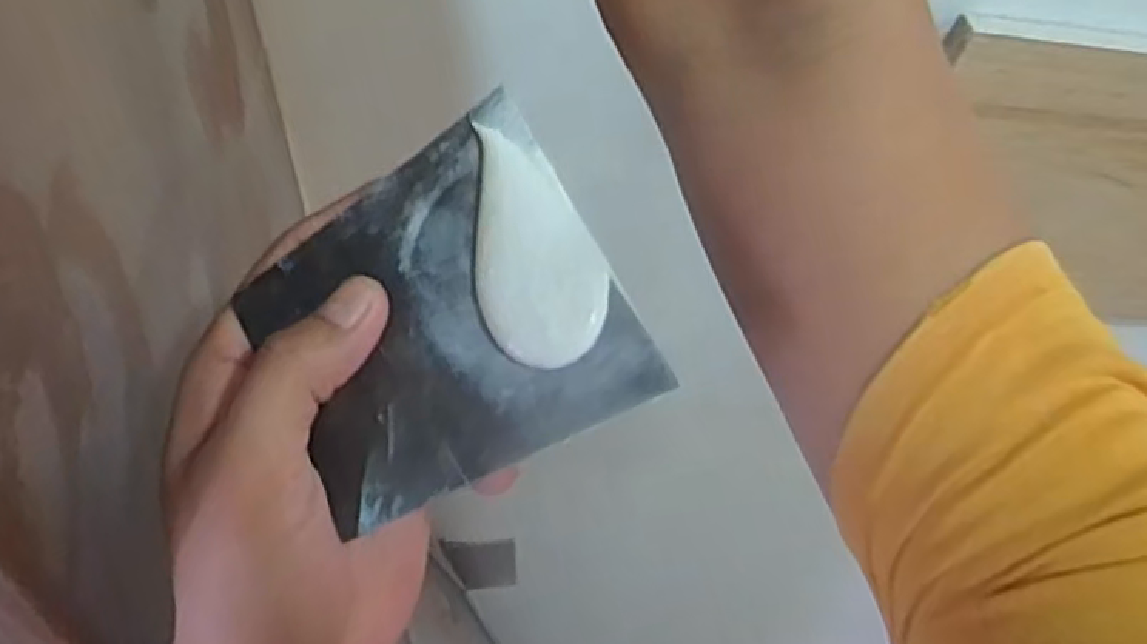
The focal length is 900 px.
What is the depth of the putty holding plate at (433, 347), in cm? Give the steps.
Opposite edges: (251, 347), (568, 196)
True size ≈ 9.5 cm
Apparent size = √((568 - 251)² + (347 - 196)²) = 351 px
Depth = focal length · true size / apparent size = 900 · 9.5 / 351 = 24.4 cm
